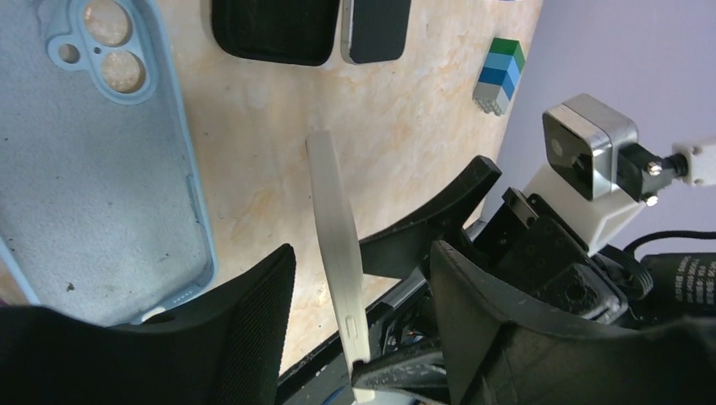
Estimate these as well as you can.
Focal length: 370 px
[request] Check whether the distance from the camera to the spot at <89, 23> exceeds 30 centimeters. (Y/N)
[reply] N
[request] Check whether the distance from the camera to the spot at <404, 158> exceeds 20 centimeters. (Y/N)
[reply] Y
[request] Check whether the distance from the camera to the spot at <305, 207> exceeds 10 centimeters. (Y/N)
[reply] Y
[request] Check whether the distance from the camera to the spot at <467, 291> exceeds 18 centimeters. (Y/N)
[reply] N
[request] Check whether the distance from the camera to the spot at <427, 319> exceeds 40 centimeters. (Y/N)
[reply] Y
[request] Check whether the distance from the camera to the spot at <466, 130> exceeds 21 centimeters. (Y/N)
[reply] Y
